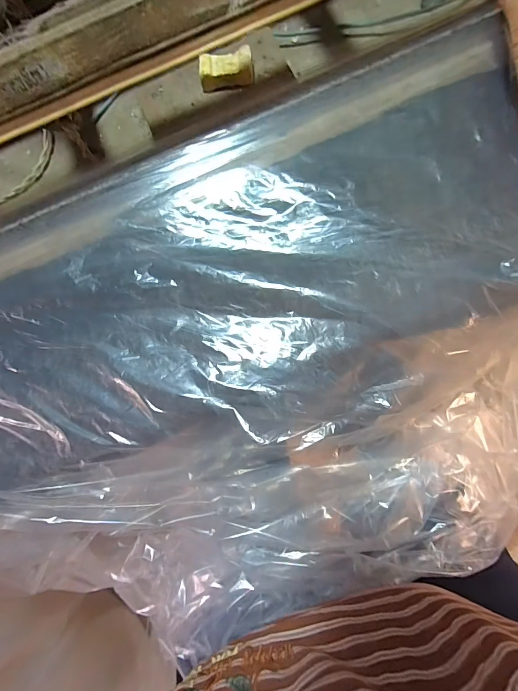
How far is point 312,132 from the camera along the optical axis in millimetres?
303

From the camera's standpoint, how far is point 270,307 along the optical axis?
293mm

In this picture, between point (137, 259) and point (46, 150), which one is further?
point (46, 150)

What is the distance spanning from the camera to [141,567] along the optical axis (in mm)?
356

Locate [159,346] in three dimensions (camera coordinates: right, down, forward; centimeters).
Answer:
(-9.1, 0.1, 29.7)

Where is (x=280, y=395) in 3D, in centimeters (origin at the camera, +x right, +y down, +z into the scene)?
(1.8, 4.4, 28.1)

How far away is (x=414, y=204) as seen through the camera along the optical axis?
29.1 cm

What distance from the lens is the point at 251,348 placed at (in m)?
0.289

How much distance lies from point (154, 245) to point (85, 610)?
0.984 meters

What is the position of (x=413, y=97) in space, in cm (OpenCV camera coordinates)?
(14.9, -23.9, 31.4)

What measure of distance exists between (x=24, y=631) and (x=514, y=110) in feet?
3.640

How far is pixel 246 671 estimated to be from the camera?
0.807ft

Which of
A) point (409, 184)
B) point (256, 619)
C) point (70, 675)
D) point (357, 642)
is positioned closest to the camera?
point (357, 642)

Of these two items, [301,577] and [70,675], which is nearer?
[301,577]

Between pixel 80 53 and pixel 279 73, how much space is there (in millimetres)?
177

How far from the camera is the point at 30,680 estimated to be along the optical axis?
2.073 feet

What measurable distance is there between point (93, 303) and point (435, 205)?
12.78 inches

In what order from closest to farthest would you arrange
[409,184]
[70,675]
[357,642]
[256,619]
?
[357,642] → [409,184] → [256,619] → [70,675]

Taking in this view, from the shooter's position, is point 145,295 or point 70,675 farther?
point 70,675

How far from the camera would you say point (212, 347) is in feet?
0.952

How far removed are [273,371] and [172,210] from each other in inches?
6.94

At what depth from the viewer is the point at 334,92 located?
0.299 meters

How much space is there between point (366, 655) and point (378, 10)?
578 mm
